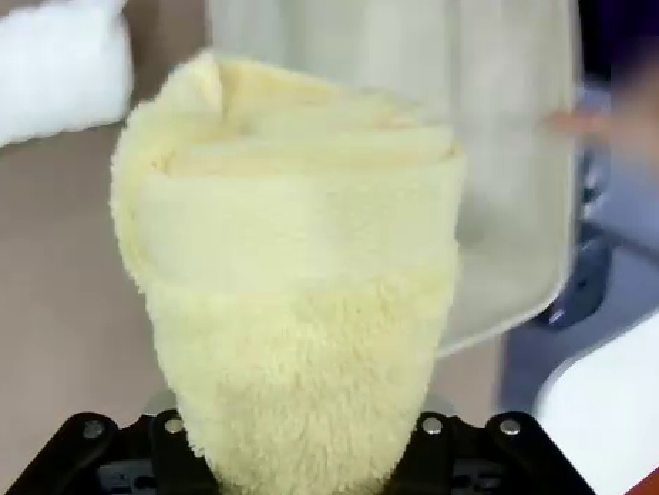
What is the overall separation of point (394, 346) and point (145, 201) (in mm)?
49

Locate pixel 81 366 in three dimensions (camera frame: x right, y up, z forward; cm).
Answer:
(-19.7, -9.6, 37.2)

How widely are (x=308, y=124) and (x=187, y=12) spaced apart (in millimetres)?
287

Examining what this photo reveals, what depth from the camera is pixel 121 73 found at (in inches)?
10.29

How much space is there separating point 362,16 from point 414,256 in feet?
1.115

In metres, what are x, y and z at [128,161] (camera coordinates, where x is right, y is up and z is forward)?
(-0.035, 0.015, 0.084)

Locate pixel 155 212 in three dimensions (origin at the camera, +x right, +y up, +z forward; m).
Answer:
(-0.028, 0.006, 0.080)

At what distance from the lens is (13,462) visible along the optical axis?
37.1 centimetres

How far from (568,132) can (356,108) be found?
304mm

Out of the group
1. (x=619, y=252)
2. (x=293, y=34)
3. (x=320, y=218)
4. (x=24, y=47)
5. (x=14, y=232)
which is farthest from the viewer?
(x=619, y=252)

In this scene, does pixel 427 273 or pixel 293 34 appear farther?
pixel 293 34

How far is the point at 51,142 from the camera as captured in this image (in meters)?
0.313

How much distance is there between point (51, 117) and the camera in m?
0.254

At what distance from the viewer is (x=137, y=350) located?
1.270 ft

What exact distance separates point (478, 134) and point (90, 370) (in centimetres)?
37.4

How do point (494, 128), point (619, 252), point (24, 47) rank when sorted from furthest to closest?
point (619, 252), point (494, 128), point (24, 47)

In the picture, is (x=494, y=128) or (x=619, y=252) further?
(x=619, y=252)

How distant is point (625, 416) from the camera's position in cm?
80.7

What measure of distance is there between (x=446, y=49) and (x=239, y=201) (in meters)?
0.388

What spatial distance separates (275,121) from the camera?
91mm

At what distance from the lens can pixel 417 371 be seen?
0.093 m

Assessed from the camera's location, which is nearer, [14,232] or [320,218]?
[320,218]

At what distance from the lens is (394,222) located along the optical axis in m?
0.082
